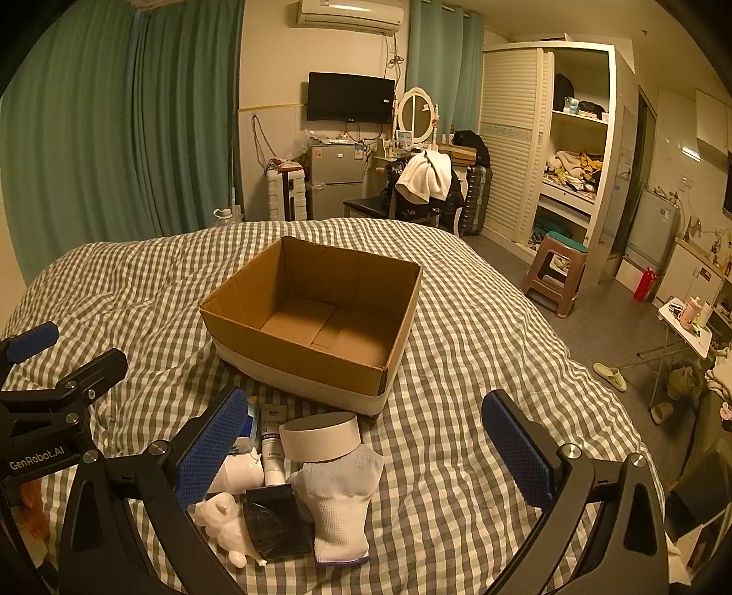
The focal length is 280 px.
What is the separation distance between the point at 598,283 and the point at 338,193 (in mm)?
2550

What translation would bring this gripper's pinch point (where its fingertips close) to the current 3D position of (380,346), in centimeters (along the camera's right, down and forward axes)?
(1.9, 1.8, 26.3)

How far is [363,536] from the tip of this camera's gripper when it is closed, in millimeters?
169

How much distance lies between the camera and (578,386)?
29.9 cm

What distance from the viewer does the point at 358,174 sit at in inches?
80.18

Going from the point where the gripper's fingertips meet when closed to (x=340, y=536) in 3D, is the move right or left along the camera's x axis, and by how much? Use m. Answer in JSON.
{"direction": "left", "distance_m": 0.022}

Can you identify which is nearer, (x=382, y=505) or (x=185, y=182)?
(x=382, y=505)

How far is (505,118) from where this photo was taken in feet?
6.48

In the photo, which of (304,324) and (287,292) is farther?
(287,292)

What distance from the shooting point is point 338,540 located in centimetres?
17.1

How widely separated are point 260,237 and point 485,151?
2.56m

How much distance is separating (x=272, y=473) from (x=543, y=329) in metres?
0.48

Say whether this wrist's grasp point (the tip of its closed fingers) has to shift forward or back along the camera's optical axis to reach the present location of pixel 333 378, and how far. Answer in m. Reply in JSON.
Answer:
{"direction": "forward", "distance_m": 0.131}

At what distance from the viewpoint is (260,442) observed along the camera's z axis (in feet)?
0.90

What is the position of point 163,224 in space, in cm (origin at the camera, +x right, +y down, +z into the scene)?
(-176.7, -72.3, 191.4)

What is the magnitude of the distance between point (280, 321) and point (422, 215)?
1.21 meters

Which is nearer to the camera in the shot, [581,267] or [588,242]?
[581,267]

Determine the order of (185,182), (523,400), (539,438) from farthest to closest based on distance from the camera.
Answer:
(185,182)
(523,400)
(539,438)

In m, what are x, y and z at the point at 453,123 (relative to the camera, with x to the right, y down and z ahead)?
(0.850, -1.794, 2.240)

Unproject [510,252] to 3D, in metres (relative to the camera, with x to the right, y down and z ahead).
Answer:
(1.342, -0.509, 2.354)

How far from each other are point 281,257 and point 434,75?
8.800ft

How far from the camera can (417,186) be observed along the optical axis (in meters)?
1.30

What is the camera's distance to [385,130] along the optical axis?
216.3 cm

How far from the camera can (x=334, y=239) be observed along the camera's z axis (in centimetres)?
64.1

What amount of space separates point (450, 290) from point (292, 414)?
357 mm

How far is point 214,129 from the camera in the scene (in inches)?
67.36

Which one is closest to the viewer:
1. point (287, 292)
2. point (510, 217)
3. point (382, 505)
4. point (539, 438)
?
point (539, 438)
